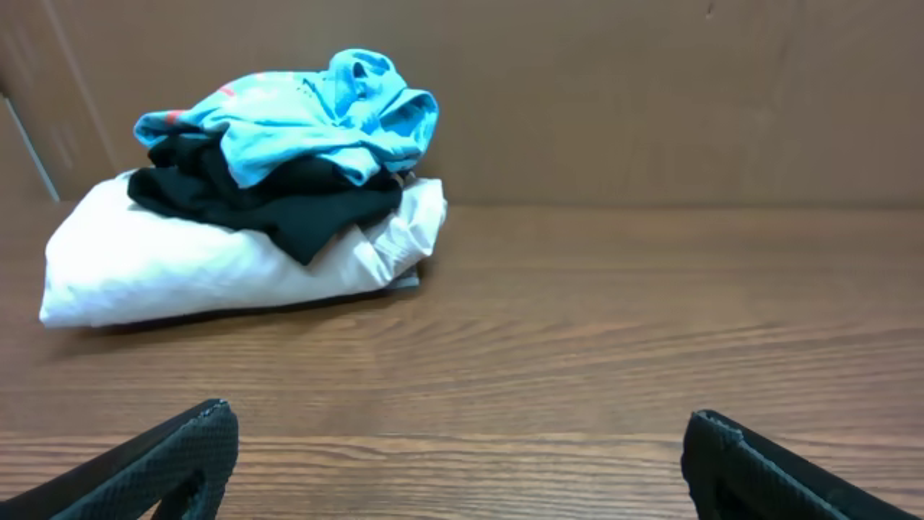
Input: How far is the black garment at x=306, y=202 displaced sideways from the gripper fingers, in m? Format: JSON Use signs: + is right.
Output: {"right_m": -0.123}
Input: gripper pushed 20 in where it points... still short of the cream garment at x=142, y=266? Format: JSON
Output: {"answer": false}
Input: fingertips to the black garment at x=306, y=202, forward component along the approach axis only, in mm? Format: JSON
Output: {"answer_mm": 279}
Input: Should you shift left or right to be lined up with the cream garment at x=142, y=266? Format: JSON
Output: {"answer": "left"}
